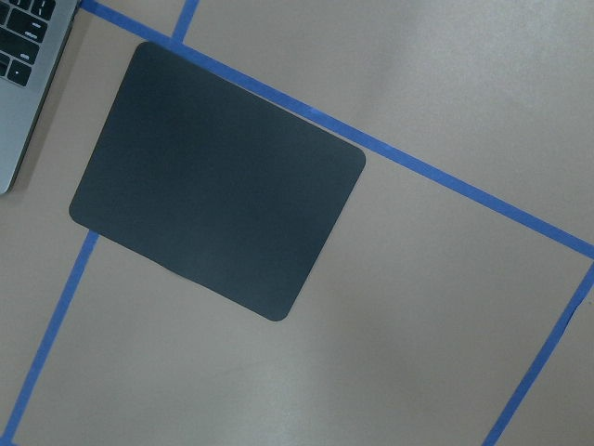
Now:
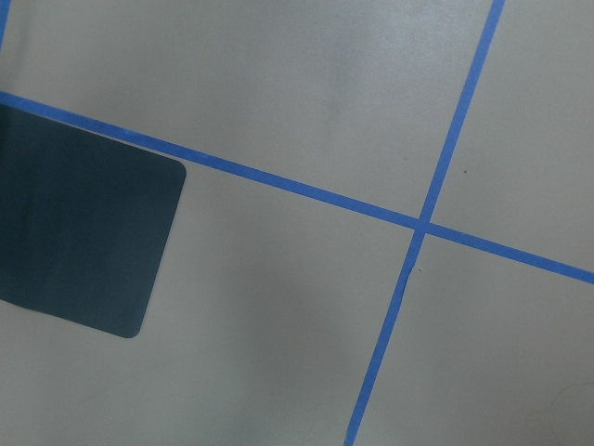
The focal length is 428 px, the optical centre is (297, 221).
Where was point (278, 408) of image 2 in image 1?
[412, 417]
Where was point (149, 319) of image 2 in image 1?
[299, 305]
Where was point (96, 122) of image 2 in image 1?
[282, 96]
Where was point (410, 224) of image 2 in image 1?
[591, 252]
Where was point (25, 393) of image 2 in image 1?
[161, 358]
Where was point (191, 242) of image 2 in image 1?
[356, 234]
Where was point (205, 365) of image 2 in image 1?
[346, 361]
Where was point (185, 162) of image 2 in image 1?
[366, 150]
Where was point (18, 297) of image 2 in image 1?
[171, 262]
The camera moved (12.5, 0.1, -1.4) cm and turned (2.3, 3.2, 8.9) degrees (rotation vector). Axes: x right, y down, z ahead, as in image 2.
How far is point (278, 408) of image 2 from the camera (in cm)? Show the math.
Match in image 1: (412, 417)
Lens distortion: small
Without the rotation = (412, 417) rotated by (-2.3, -3.2, -8.9) degrees = (419, 416)
Disparity in x = 419 - 278 = 141 px
Pixels from centre = 419 - 297 = 122 px
Depth = (focal length * move right - pixels from centre * move ahead) / disparity = (428 * 12.5 - 122 * (-1.4)) / 141 = (5350 - (-170.8)) / 141 = 5520.8 / 141 = 39.2 cm
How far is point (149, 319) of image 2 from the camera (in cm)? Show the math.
Match in image 1: (299, 305)
Lens distortion: small
Without the rotation = (299, 305) rotated by (-2.3, -3.2, -8.9) degrees = (290, 323)
Disparity in x = 290 - 149 = 141 px
Pixels from centre = 290 - 297 = -7 px
Depth = (focal length * move right - pixels from centre * move ahead) / disparity = (428 * 12.5 - (-7) * (-1.4)) / 141 = (5350 - 9.8) / 141 = 5340.2 / 141 = 37.9 cm
